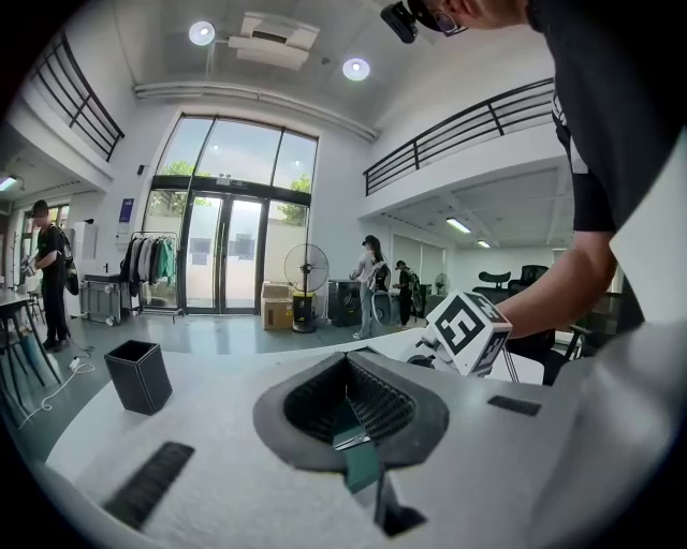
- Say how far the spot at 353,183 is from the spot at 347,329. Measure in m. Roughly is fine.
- 3.6 m
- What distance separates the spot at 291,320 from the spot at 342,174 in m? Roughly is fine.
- 3.6 m
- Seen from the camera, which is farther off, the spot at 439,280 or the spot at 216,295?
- the spot at 439,280
